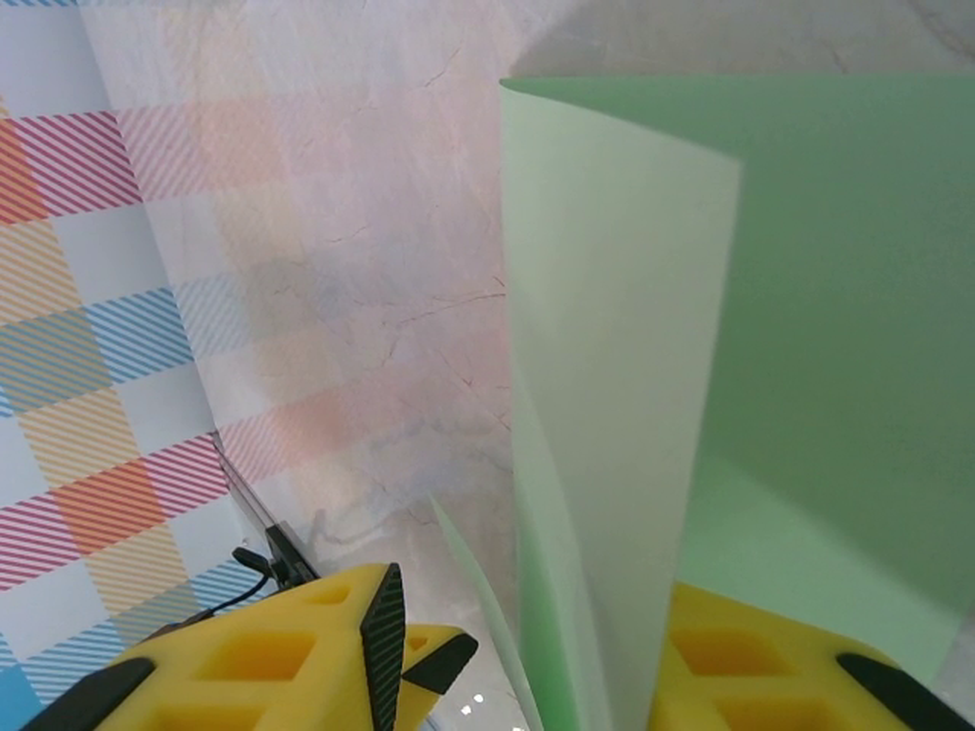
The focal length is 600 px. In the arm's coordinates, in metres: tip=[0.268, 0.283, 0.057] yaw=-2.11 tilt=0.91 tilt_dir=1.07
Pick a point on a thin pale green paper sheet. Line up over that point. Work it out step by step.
Thin pale green paper sheet: pixel (831, 518)
Where the gripper would land: (681, 472)
Offset right in the image ≈ 0.029 m
Offset up in the image ≈ 0.010 m, after correcting for the viewing angle (in raw pixels, the point is below the landing spot)
Image right, in the arm's axes = (cos(yaw), sin(yaw)) = (cos(-2.11), sin(-2.11)) = (-0.513, -0.858)
Image up, in the arm's axes = (-sin(yaw), cos(yaw)) = (0.858, -0.513)
Move = offset right × image right + offset up × image up = 0.029 × (-0.513, -0.858) + 0.010 × (0.858, -0.513) = (-0.006, -0.030) m
New position = tip + move = (0.268, 0.283) + (-0.006, -0.030) = (0.262, 0.253) m
Distance to move = √((-0.006)² + (-0.030)²) = 0.031 m
Already lined up (within 0.02 m)? 0.031 ≥ 0.02, so no
